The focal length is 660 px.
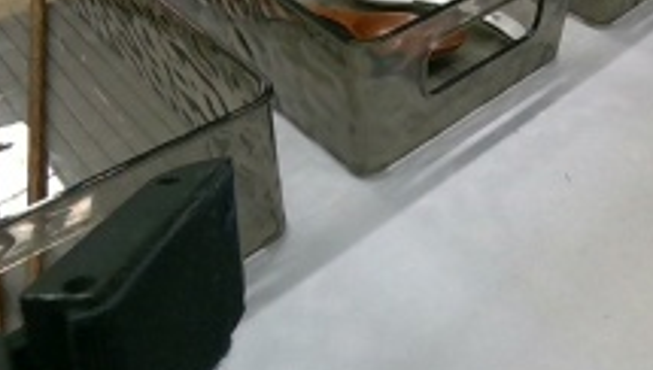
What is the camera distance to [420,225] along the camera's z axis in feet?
0.940

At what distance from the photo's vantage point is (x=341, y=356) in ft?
0.813

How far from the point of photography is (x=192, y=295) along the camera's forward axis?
81mm

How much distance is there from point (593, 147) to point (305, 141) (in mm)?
143

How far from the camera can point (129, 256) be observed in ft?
0.233

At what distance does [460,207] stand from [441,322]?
6.0 cm

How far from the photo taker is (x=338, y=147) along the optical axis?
12.10 inches

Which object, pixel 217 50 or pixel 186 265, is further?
pixel 217 50

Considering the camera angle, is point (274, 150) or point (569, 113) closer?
point (274, 150)

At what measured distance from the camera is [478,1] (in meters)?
0.275

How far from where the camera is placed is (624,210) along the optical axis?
283 millimetres

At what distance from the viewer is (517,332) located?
247 mm

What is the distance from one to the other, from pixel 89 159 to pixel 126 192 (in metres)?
0.118

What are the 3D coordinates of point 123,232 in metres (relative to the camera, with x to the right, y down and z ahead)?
(-0.022, 0.005, 0.076)

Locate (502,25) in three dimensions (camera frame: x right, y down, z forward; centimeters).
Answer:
(10.3, -9.3, 37.1)

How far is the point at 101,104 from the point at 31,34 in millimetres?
72
